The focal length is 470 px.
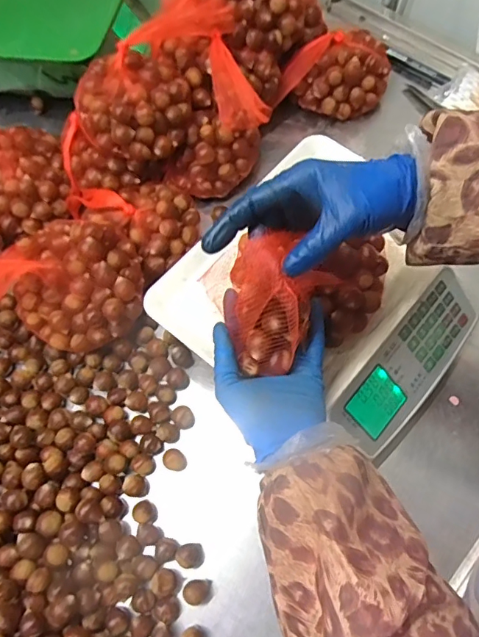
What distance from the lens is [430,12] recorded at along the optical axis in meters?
0.703

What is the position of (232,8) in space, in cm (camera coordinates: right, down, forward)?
(-0.5, -34.5, 56.4)

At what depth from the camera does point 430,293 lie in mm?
474

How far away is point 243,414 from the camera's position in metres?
0.342

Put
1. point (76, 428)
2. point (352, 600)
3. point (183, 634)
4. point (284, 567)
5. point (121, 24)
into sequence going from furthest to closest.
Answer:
point (121, 24) > point (76, 428) > point (183, 634) > point (284, 567) > point (352, 600)

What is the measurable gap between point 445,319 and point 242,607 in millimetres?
354

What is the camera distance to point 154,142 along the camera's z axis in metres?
0.558

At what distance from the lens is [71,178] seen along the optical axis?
0.608m

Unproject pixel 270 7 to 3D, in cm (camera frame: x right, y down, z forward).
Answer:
(3.8, -35.6, 57.8)

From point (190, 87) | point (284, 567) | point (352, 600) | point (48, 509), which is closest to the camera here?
point (352, 600)

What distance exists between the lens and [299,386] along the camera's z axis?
0.355 meters

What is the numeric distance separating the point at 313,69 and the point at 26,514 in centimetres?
62.7

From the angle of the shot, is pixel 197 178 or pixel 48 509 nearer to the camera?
pixel 48 509

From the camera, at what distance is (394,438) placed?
0.457 m

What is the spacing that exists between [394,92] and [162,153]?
364 mm

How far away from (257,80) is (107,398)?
41.7cm

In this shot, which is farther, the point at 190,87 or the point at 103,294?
the point at 190,87

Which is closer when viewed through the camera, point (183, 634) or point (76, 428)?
point (183, 634)

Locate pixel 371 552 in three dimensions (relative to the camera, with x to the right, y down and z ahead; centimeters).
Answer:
(8.2, 14.5, 26.9)

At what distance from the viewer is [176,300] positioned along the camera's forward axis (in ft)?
1.530

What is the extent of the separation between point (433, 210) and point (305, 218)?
0.298 feet

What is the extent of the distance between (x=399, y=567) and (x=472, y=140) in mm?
269

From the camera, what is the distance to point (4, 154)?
590mm
